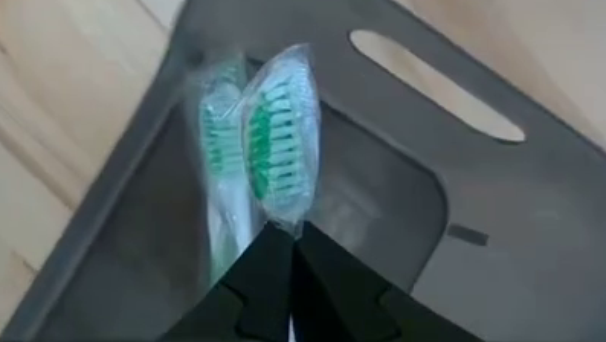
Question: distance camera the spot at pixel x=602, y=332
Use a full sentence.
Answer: The spot at pixel x=602, y=332 appears at a camera distance of 23.6 centimeters.

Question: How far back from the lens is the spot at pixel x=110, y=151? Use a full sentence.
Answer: The spot at pixel x=110, y=151 sits 17.5 centimeters from the camera.

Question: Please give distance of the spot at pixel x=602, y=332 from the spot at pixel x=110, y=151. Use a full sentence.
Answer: Measured in 3D, the distance from the spot at pixel x=602, y=332 to the spot at pixel x=110, y=151 is 22.4 centimeters.

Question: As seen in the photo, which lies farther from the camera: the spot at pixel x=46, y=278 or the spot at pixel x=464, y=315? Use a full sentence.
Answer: Comparing the spot at pixel x=46, y=278 with the spot at pixel x=464, y=315, the object at greater depth is the spot at pixel x=464, y=315.

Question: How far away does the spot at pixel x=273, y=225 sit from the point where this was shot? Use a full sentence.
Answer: The distance from the camera to the spot at pixel x=273, y=225 is 10.2 centimeters.

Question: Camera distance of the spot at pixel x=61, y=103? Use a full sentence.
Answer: From the lens, the spot at pixel x=61, y=103 is about 16.9 centimeters away.

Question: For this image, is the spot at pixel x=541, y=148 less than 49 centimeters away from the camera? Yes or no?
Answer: yes

